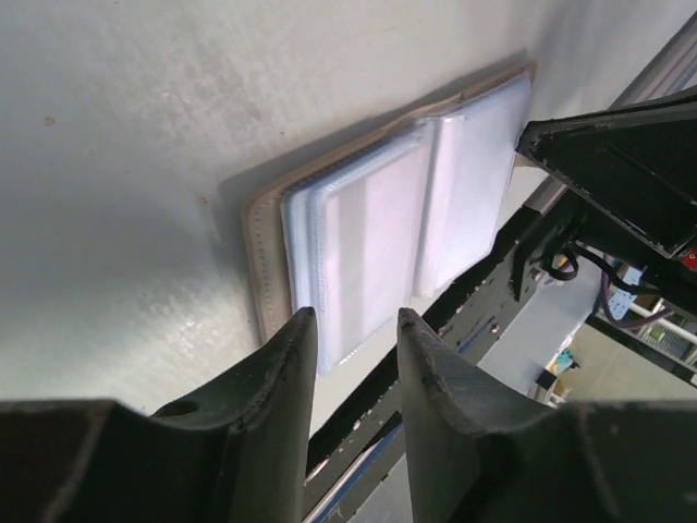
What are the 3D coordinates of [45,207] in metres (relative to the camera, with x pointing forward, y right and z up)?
(0.097, -0.062, 0.011)

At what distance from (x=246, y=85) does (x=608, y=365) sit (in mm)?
4656

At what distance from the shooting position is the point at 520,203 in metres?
0.298

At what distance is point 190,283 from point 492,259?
23.5 cm

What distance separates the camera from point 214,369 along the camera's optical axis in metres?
0.161

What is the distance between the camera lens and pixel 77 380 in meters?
0.123

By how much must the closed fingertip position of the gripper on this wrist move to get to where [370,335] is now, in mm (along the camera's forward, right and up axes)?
(62, 8, -15)

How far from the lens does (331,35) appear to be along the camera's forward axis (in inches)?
4.98

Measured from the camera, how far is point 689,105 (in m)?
0.189

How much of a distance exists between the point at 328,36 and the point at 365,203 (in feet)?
0.176

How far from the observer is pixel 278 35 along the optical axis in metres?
0.115

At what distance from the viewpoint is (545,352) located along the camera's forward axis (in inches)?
27.00

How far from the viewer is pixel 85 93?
0.301ft

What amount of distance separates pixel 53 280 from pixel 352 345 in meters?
0.123

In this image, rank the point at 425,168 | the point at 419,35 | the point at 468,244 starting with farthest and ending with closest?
1. the point at 468,244
2. the point at 425,168
3. the point at 419,35

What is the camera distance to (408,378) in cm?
10.8

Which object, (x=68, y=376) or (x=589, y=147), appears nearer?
(x=68, y=376)

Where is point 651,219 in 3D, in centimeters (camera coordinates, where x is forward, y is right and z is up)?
(20.0, 13.3, 1.8)

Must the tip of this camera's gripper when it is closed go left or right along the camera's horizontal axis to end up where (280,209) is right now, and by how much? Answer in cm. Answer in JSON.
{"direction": "left", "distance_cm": 2.2}

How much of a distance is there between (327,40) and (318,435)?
210mm

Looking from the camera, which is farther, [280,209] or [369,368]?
[369,368]

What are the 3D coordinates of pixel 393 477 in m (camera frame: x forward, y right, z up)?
(0.398, 0.039, -0.185)

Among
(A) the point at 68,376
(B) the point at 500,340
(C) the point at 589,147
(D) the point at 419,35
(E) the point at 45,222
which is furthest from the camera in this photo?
(B) the point at 500,340

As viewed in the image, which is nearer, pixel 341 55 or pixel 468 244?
pixel 341 55

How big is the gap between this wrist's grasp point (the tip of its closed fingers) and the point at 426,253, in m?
0.074

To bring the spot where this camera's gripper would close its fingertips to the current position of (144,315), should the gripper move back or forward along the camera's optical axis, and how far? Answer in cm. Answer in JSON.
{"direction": "back", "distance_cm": 2.1}

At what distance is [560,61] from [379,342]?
174 millimetres
